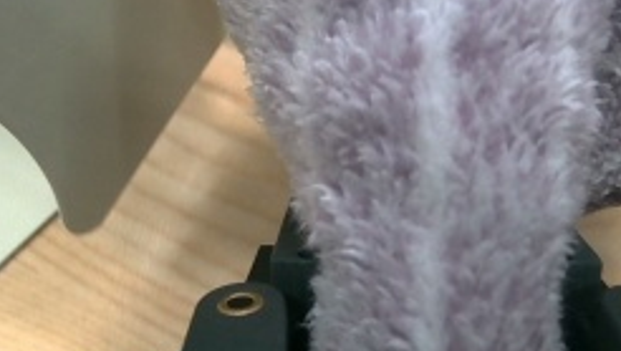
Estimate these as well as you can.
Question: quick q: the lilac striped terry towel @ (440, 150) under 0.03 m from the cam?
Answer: no

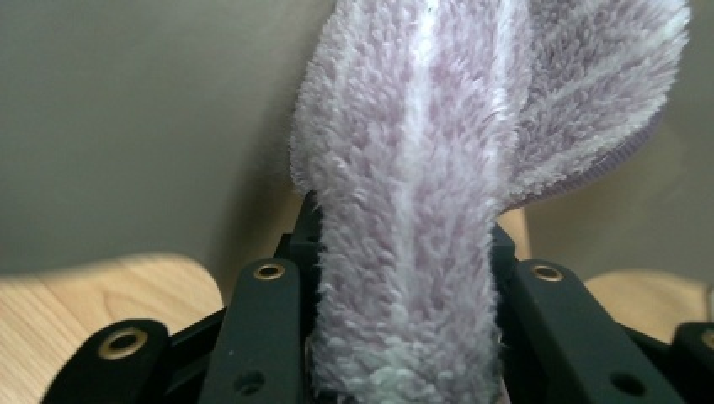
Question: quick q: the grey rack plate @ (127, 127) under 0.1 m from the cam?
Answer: no

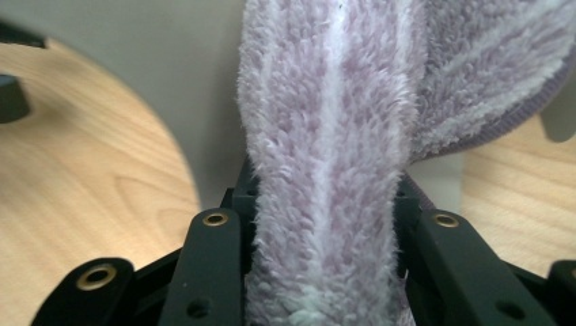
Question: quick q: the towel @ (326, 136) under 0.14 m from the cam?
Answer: yes

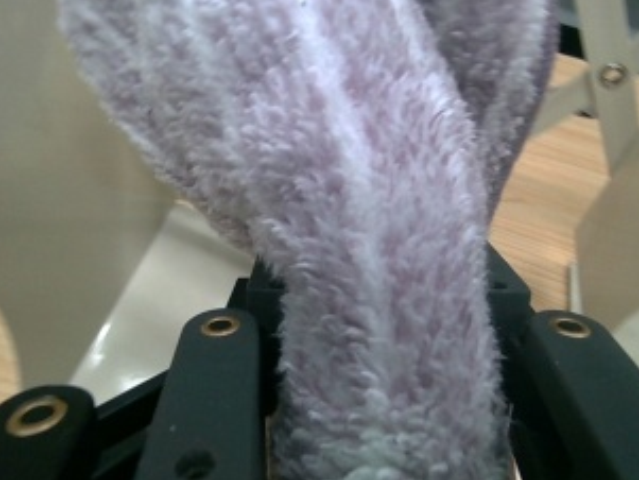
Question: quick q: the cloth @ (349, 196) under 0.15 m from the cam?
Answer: yes

